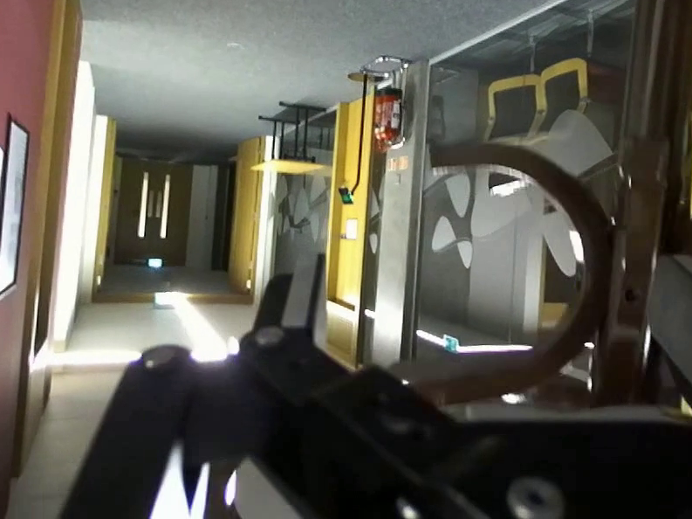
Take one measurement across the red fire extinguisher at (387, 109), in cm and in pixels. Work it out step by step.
Real size ≈ 57.5 cm
Endpoints: (387, 87), (387, 149)
Size in the image = 149 - 87 = 62 px
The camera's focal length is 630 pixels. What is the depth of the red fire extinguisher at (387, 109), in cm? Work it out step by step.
Distance from the camera = focal length · real size / size in the image = 630 · 57.5 / 62 = 584.3 cm
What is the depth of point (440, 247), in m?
5.468
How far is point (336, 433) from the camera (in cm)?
8.9
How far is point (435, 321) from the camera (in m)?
5.541
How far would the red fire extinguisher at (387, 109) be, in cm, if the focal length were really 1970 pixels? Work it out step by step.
Distance from the camera = focal length · real size / size in the image = 1970 · 57.5 / 62 = 1827.0 cm
